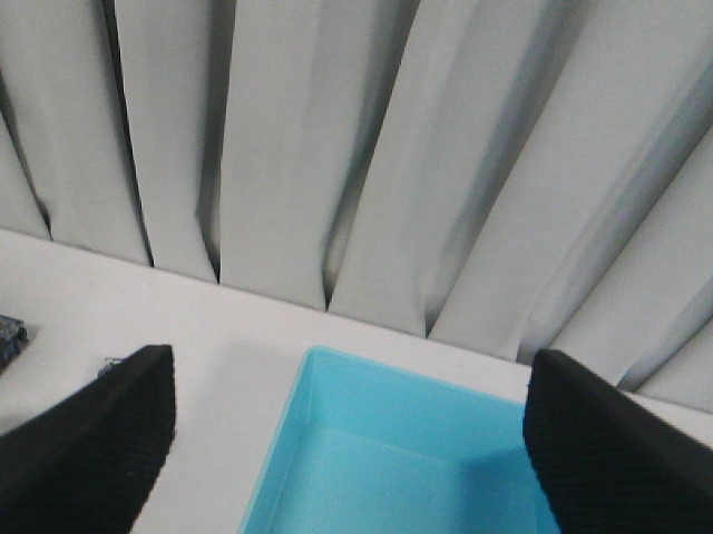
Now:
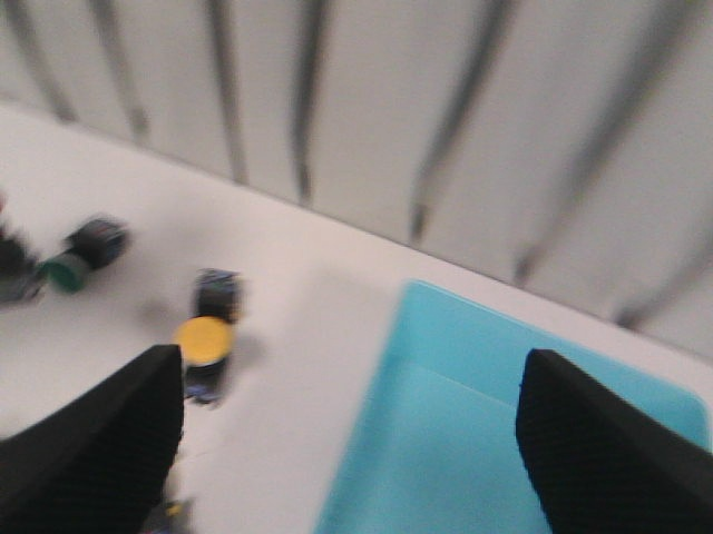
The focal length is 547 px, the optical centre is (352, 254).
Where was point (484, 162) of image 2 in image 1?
[373, 227]
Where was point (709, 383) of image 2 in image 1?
hidden
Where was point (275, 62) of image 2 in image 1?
[168, 150]
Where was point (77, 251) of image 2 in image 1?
out of view
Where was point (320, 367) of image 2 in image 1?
[233, 441]
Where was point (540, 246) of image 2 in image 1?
[439, 298]
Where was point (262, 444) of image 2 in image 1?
[174, 529]
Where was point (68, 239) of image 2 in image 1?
out of view
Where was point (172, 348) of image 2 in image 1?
on the gripper
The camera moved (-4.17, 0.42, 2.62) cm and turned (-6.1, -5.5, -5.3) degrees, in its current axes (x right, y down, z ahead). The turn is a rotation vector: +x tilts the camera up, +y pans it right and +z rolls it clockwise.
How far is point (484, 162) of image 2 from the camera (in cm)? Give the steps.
Same point in image 1: (373, 227)
Lens distortion: small
Corrected for the turn = (373, 227) rotated by (6.1, 5.5, 5.3) degrees = (432, 172)
Disparity in x = 432 - 484 = -52 px
Pixels from centre = 432 - 352 = 80 px
Depth = (focal length * move right - pixels from centre * move ahead) / disparity = (547 * (-4.17) - 80 * 2.62) / (-52) = (-2280.99 - 209.6) / (-52) = -2490.59 / (-52) = 47.9 cm
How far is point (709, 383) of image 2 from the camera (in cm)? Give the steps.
Same point in image 1: hidden, so can't triangulate
Depth by eye ≈ 55.7 cm
